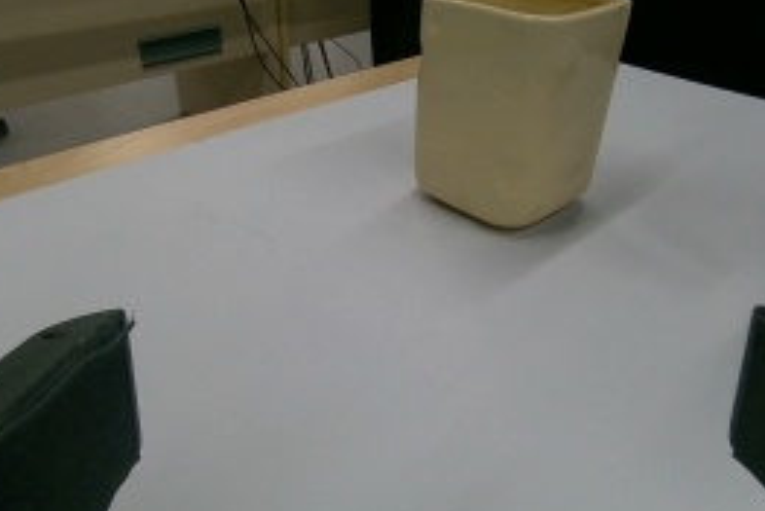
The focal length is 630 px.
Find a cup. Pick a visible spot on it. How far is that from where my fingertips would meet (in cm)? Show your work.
Where the fingertips would meet: at (423, 331), depth: about 11.2 cm
Cup: at (521, 89), depth: about 28.3 cm
Forward = object depth - fingertip depth = 28.3 - 11.2 = 17.1 cm
Right of the fingertips: about 6.0 cm
Down from the fingertips: about -9.9 cm
Straight-line distance = sqrt(forward^2 + right^2 + down^2) = sqrt(17.1^2 + 6.0^2 + (-9.9)^2) = 20.6 cm
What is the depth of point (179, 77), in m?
1.970
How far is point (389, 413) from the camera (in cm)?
22.7
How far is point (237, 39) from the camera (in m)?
1.513
